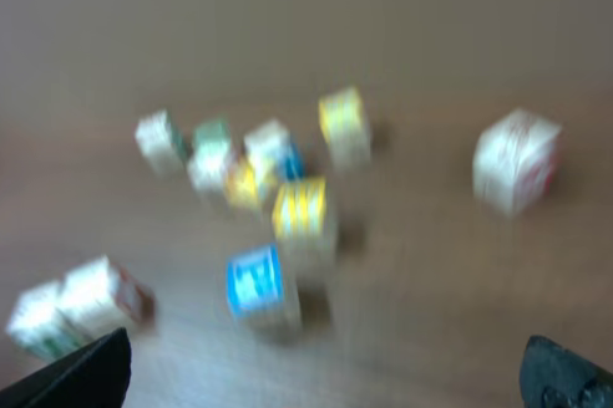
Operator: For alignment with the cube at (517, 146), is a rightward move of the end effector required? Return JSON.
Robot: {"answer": true}
